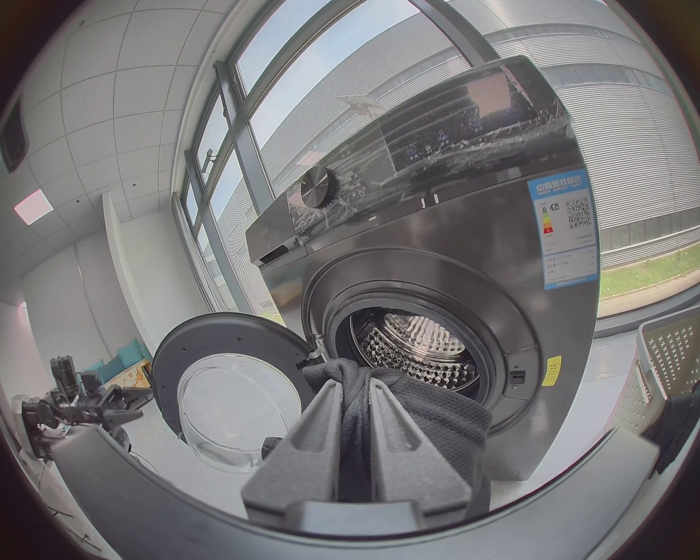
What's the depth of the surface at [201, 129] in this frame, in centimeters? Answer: approximately 159.5 centimeters
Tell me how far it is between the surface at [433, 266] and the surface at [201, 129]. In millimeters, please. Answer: approximately 3054 millimeters
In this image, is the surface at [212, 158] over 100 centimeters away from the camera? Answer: yes
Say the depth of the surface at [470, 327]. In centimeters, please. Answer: approximately 21.4 centimeters
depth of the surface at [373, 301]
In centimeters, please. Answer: approximately 28.2 centimeters
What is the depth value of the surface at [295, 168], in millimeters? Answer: approximately 1106 millimeters
